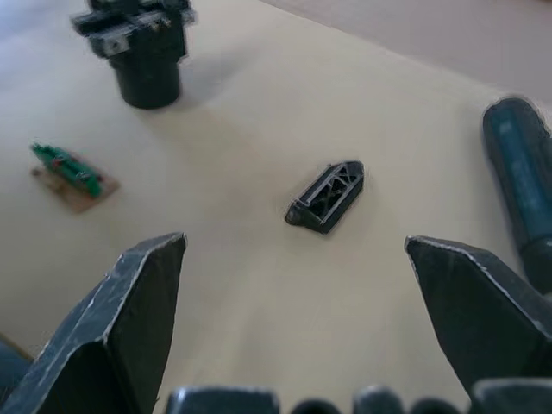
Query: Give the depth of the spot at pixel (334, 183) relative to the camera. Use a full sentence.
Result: The camera is separated from the spot at pixel (334, 183) by 21.0 cm.
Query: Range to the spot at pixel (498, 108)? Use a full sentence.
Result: By my estimate, the spot at pixel (498, 108) is 25.4 cm from the camera.
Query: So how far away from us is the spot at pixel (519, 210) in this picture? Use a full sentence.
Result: From where the picture was taken, the spot at pixel (519, 210) is about 21.0 cm away.
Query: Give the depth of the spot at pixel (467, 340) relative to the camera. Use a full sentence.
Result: The estimated depth of the spot at pixel (467, 340) from the camera is 7.4 cm.
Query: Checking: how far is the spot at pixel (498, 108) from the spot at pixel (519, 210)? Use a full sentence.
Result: In the real scene, the spot at pixel (498, 108) and the spot at pixel (519, 210) are separated by 9.0 cm, point to point.
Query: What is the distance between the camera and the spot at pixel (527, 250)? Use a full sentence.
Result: The estimated depth of the spot at pixel (527, 250) from the camera is 19.7 cm.
